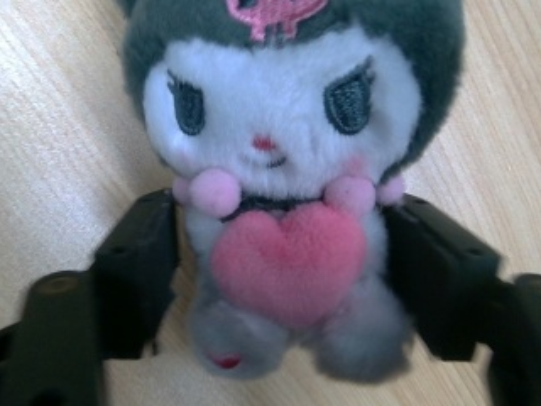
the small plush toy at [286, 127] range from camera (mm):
66
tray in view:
NO
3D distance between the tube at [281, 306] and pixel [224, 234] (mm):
no tube visible
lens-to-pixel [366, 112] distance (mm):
67
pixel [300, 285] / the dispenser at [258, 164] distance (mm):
no dispenser in view
